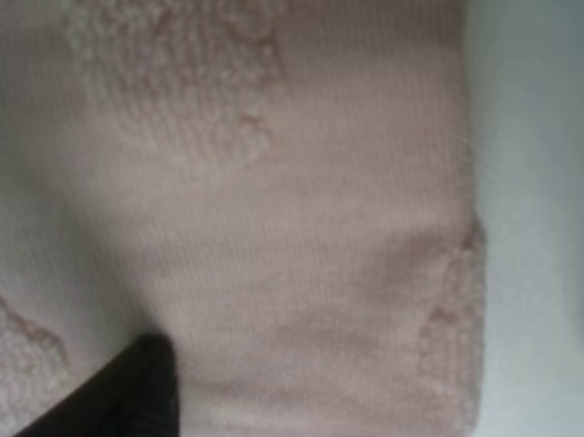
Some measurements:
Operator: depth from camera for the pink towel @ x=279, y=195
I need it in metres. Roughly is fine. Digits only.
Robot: 0.11
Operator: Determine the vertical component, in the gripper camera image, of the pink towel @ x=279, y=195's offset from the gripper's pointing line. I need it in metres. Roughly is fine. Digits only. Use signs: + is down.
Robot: -0.03
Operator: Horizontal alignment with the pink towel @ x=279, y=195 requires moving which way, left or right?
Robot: left
